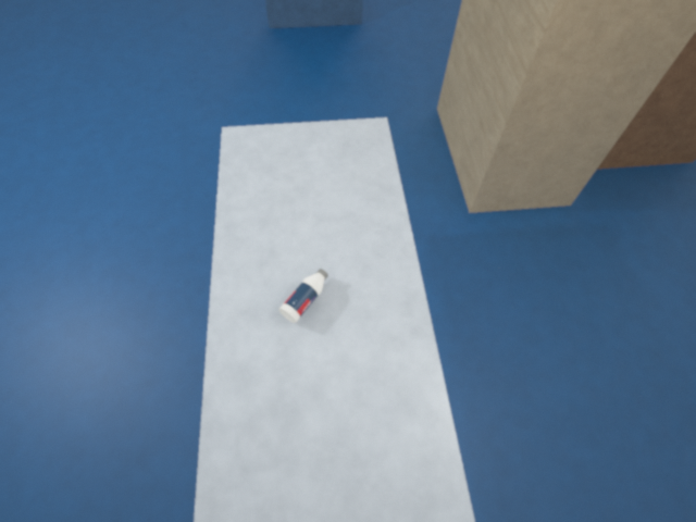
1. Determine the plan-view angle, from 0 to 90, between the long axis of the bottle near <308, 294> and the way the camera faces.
34 deg
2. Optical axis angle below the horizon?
59 deg
